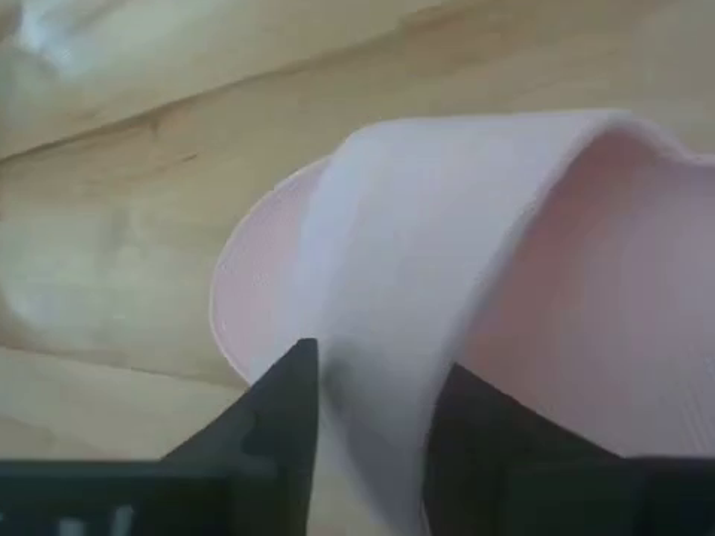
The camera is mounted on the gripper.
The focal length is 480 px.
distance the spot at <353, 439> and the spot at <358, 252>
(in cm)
4.0
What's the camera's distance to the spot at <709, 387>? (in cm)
12.2
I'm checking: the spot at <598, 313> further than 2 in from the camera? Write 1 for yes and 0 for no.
1
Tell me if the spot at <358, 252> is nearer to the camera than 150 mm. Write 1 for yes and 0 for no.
1
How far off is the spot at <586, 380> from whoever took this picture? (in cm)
13.4
